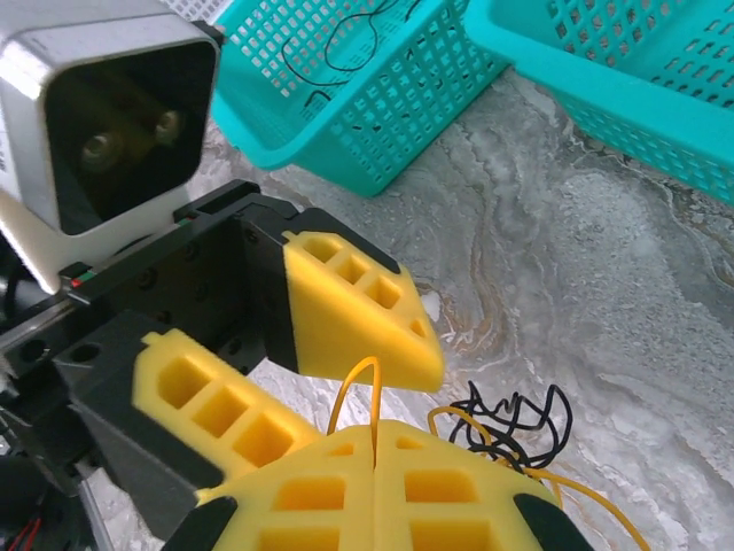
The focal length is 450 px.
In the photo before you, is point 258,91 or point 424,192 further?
point 258,91

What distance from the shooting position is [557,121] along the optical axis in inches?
11.87

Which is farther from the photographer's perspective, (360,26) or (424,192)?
(360,26)

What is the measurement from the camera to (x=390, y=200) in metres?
0.353

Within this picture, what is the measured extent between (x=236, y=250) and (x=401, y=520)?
0.111 metres

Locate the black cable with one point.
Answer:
[522,419]

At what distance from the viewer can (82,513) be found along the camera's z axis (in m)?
0.385

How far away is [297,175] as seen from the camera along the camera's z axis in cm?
43.3

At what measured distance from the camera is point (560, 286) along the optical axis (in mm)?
255

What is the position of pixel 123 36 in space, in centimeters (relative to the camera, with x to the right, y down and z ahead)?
(-4.8, -4.7, 8.6)

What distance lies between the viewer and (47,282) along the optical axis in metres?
0.119

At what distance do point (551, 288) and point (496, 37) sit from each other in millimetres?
136

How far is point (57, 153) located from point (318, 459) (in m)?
0.076

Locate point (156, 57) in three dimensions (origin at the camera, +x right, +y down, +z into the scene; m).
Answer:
(-0.043, -0.045, 0.091)

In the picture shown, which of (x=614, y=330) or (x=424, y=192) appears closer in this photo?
(x=614, y=330)

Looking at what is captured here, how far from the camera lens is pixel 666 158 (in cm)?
21.9

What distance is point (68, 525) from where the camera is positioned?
15.23 inches

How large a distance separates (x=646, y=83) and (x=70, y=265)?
19.8cm
